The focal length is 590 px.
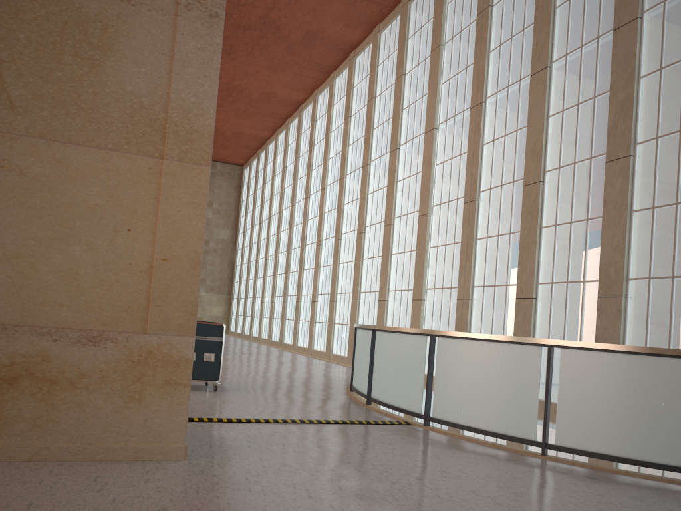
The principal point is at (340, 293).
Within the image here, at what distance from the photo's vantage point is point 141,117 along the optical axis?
6.89 m

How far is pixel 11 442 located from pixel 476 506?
16.3ft

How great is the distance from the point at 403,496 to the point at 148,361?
3.25 meters

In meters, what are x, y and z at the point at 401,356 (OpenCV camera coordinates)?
(1.20, 1.23, 11.62)

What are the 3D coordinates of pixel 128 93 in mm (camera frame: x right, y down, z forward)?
(-2463, -2332, 6843)

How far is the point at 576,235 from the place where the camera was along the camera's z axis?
16.2 m

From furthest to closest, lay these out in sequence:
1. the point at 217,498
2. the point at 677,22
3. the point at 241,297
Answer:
1. the point at 241,297
2. the point at 677,22
3. the point at 217,498

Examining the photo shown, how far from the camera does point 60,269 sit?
6.55m

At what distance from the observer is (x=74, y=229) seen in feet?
21.7

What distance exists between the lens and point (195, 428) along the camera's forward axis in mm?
8856

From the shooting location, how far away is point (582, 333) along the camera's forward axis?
1565cm

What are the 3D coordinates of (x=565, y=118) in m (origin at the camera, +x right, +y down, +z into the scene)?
(6.51, -5.08, 17.01)

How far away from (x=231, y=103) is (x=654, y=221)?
35845 millimetres

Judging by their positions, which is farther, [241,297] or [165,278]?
[241,297]

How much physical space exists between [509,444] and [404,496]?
41.3 ft

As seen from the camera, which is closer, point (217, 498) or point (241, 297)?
point (217, 498)

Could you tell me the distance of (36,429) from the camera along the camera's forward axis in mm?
6411

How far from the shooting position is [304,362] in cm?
2471

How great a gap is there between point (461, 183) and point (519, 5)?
20.1 ft

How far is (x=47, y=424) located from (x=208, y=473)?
6.05ft

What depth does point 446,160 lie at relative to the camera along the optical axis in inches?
909

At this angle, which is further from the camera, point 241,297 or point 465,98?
point 241,297

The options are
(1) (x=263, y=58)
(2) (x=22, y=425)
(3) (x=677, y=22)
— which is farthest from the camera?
(1) (x=263, y=58)
